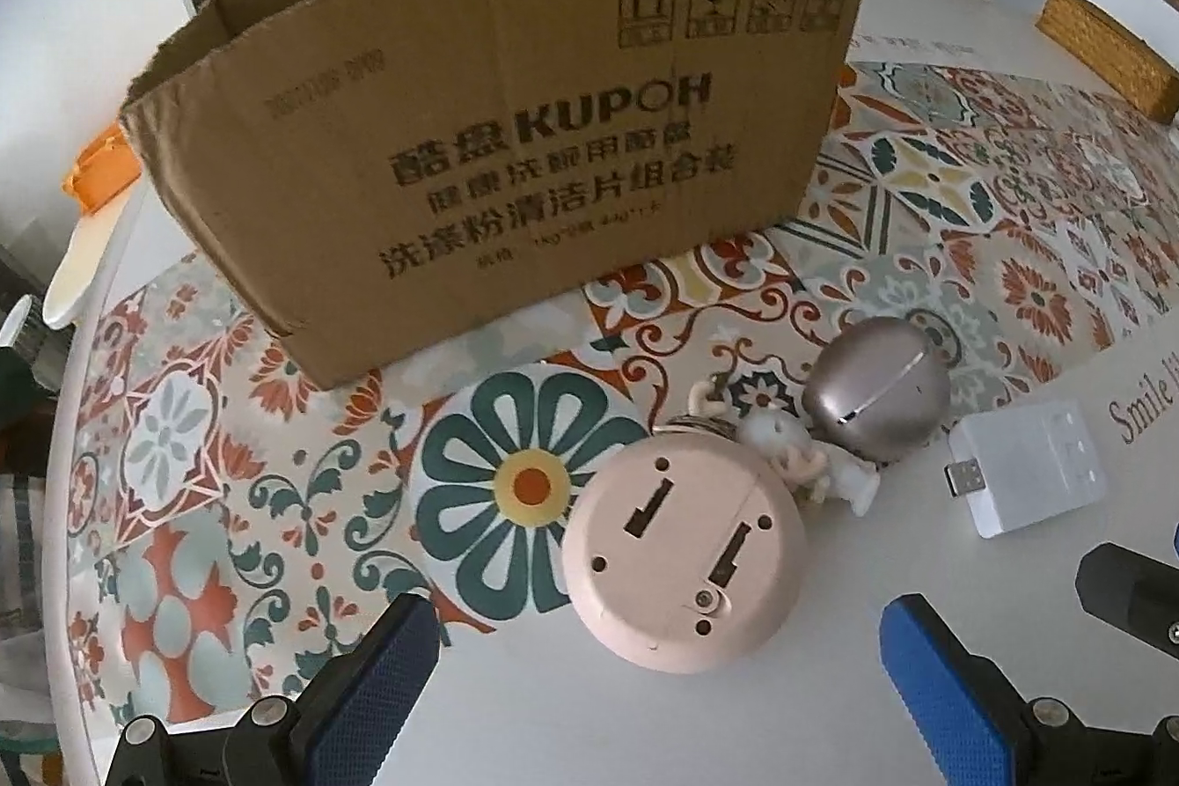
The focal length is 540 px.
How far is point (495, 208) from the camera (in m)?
0.16
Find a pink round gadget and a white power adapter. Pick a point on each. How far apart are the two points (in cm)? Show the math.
Pink round gadget: pixel (682, 544), depth ~ 14.5 cm
White power adapter: pixel (1024, 464), depth ~ 17.9 cm
Offset across the image ~ 13.9 cm
Depth offset = 17.9 - 14.5 = 3.4 cm
Straight-line distance = sqrt(offset across the image**2 + depth offset**2) = sqrt(13.9**2 + 3.4**2) = 14.3 cm
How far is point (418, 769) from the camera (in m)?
0.14
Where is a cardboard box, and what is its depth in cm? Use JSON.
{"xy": [437, 119], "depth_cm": 11.9}
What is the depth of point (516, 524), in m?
0.18
